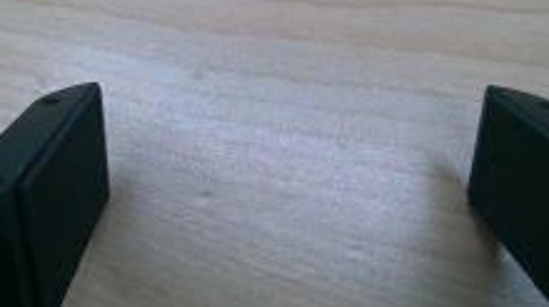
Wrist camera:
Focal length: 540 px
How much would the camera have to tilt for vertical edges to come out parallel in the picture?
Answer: Approximately 67 deg.
